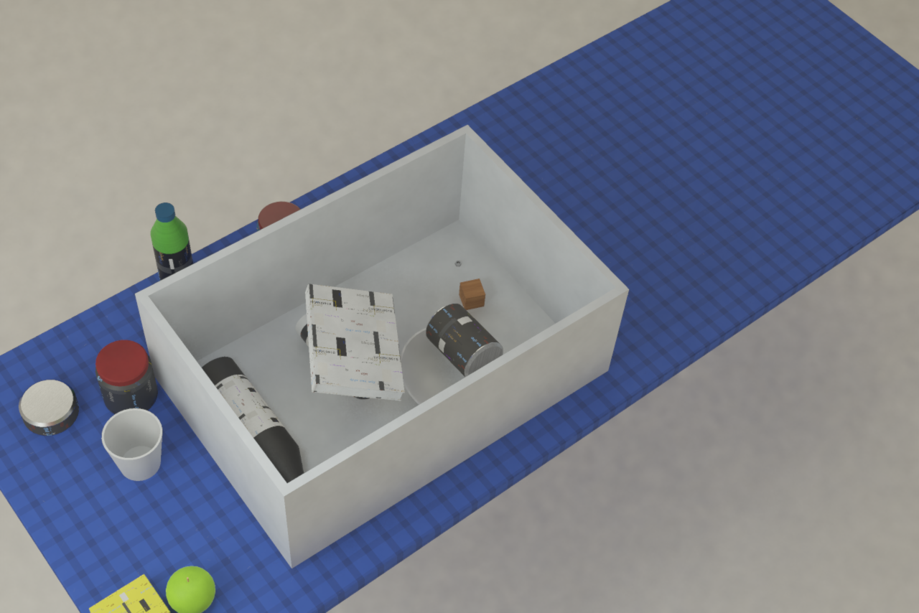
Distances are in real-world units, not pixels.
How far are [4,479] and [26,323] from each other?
95.9cm

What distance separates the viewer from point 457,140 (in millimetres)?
2187

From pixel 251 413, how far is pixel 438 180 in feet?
1.65

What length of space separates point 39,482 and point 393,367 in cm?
56.0

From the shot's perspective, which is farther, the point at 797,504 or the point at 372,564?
the point at 797,504

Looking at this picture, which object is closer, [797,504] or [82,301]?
[797,504]

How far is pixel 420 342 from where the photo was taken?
7.050ft

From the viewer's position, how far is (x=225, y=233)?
121.97 inches

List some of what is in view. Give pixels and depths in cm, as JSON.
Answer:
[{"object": "cup", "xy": [134, 443], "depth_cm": 206.1}, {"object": "cube", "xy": [472, 294], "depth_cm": 222.8}]

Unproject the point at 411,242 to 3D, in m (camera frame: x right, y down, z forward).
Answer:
(-0.082, -0.108, 2.319)

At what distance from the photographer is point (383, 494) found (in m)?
1.99

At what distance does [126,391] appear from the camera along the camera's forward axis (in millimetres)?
2037

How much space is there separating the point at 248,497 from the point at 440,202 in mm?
609

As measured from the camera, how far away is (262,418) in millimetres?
2024

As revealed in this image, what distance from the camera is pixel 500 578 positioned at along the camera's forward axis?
263.6 cm

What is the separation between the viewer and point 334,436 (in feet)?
6.88

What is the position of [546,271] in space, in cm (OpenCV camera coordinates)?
(14.0, -5.6, 218.2)

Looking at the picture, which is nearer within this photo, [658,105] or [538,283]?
[538,283]
